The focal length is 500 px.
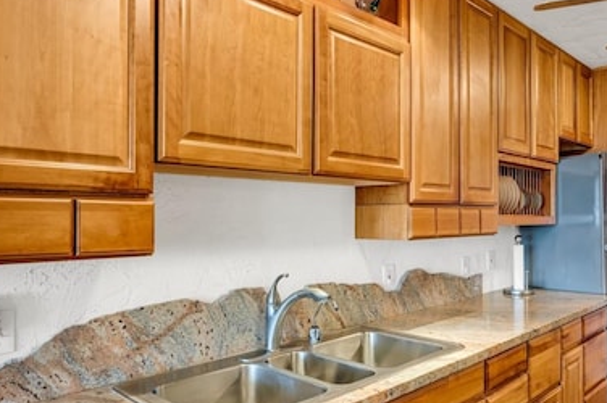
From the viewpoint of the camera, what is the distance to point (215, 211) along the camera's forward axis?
182 cm

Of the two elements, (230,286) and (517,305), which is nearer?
(230,286)

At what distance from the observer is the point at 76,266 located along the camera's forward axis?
59.3 inches

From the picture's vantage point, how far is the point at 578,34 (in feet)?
9.27

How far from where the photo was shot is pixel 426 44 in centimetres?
209

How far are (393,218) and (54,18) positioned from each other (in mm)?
1379

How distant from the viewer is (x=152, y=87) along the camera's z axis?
1.32 metres

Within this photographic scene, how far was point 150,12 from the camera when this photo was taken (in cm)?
132

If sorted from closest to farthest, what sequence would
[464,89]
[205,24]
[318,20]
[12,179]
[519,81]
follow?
[12,179], [205,24], [318,20], [464,89], [519,81]

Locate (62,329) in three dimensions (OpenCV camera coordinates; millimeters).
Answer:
(-659, 359, 1479)

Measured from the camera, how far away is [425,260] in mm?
2613

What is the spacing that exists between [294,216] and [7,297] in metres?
0.99

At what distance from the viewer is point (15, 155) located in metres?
1.12

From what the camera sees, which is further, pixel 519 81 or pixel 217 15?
pixel 519 81

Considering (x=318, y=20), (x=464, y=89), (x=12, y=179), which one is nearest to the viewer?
(x=12, y=179)

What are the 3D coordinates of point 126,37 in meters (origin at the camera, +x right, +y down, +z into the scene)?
(-0.41, -0.39, 1.27)

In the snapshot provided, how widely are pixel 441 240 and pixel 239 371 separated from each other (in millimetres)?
1459

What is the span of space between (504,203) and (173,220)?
1.90 m

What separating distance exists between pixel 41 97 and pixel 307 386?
1.03 meters

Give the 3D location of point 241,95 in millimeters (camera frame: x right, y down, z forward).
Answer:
(-171, -304, 1496)

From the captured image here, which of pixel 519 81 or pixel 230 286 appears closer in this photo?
pixel 230 286

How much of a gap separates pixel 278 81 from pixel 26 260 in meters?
0.84

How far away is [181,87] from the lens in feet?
4.50
